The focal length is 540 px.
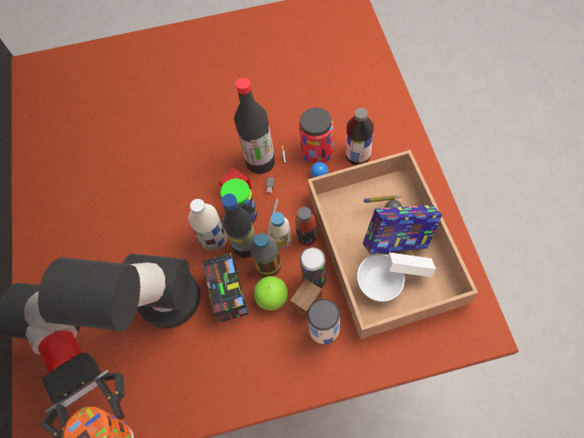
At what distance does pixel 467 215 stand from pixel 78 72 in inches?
62.22

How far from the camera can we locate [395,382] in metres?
1.132

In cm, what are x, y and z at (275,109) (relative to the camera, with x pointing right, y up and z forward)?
(-4.6, 29.8, 147.5)

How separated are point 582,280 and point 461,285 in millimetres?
1208

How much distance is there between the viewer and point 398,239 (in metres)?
1.181

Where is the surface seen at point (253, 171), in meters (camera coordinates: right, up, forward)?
(-0.098, 0.120, 1.383)

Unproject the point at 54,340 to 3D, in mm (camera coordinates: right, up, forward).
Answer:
(-436, -223, 1015)

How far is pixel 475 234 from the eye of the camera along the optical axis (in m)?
2.237

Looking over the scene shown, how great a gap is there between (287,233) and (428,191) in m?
0.342

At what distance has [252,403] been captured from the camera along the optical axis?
1.136m

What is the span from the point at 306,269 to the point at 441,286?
32.5 centimetres

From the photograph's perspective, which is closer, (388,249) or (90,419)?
(90,419)

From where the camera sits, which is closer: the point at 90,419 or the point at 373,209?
the point at 90,419

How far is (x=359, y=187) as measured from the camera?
1.345 m

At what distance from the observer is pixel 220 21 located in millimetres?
1635

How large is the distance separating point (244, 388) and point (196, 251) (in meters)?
0.341

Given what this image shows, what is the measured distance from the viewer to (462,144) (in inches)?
95.97

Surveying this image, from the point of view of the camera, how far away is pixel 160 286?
106.4 cm

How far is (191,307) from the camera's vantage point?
1.205 m

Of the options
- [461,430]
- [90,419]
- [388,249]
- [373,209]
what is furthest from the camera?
[461,430]

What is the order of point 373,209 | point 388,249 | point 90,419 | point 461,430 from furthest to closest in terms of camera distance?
point 461,430 > point 373,209 > point 388,249 > point 90,419

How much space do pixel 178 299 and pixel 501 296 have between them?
145.4cm
